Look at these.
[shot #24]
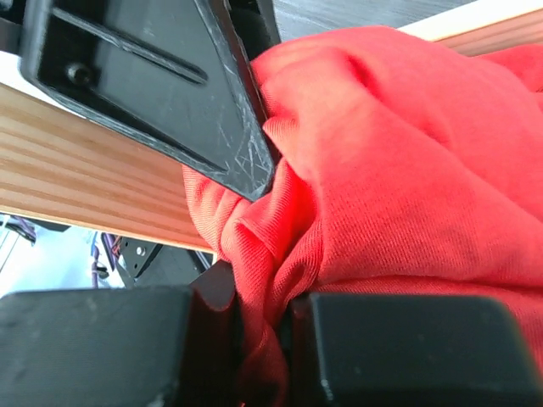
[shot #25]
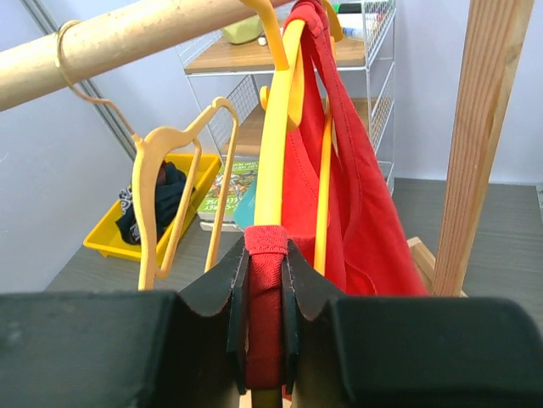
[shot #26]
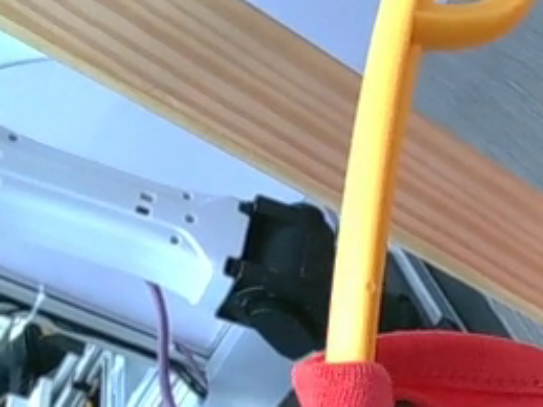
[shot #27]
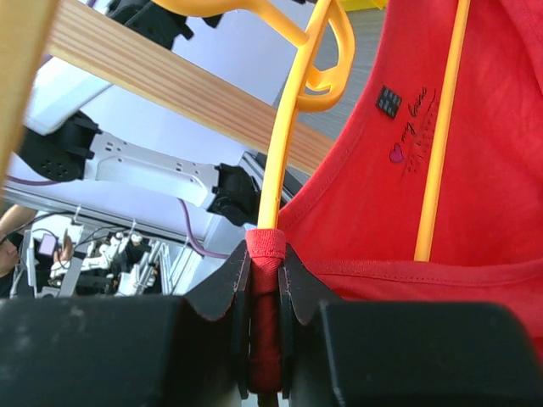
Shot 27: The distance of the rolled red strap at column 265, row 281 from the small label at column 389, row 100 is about 14.3 cm.
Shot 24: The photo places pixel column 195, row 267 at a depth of 33.3 cm.
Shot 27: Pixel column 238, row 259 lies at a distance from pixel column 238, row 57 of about 77.3 cm.
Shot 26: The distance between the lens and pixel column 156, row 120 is 84.1 cm.
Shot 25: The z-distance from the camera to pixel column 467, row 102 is 31.4 cm.
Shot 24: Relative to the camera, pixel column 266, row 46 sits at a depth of 12.0 cm.
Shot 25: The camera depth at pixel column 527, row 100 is 61.3 cm.
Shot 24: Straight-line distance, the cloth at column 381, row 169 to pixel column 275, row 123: 3.1 cm.
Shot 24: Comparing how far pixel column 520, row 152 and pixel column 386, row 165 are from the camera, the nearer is pixel column 386, row 165.
